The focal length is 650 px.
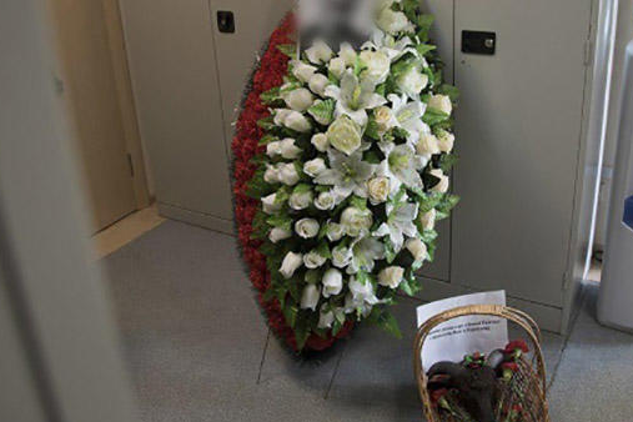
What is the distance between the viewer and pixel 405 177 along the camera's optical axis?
2009mm

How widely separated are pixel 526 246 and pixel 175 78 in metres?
1.93

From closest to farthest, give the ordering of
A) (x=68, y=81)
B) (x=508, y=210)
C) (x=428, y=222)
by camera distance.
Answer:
1. (x=428, y=222)
2. (x=508, y=210)
3. (x=68, y=81)

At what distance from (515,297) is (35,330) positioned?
8.44 feet

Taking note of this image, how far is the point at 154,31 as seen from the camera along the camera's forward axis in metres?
3.31

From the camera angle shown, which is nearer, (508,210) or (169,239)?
(508,210)

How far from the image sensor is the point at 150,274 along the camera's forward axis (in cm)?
323

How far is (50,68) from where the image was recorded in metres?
0.28

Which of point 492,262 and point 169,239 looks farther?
point 169,239

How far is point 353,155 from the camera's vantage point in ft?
6.35

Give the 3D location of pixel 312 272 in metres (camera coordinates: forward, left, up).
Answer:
(2.04, 0.01, -0.19)

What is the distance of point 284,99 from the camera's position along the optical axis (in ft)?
6.61

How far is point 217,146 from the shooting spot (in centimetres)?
334

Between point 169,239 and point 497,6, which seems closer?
point 497,6

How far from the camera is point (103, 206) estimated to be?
12.0 ft

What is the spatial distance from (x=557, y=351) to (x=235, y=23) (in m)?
2.01

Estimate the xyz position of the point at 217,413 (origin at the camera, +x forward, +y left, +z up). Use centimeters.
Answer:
(233, 34, -70)

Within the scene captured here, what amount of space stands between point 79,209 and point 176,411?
2.21 m

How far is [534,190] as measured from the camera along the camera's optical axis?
96.2 inches

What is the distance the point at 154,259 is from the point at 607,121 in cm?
227

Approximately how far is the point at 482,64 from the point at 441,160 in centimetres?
44

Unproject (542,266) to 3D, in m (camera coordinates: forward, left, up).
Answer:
(2.55, -0.91, -0.22)

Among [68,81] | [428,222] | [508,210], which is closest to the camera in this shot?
[428,222]
